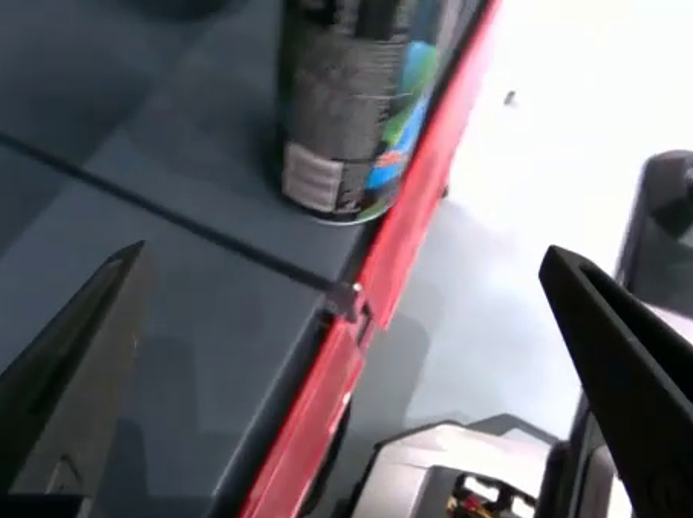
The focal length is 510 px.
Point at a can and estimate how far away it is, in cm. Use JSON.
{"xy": [363, 46], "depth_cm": 16.9}
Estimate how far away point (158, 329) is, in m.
0.209
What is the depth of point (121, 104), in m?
0.266
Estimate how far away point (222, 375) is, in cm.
20.2
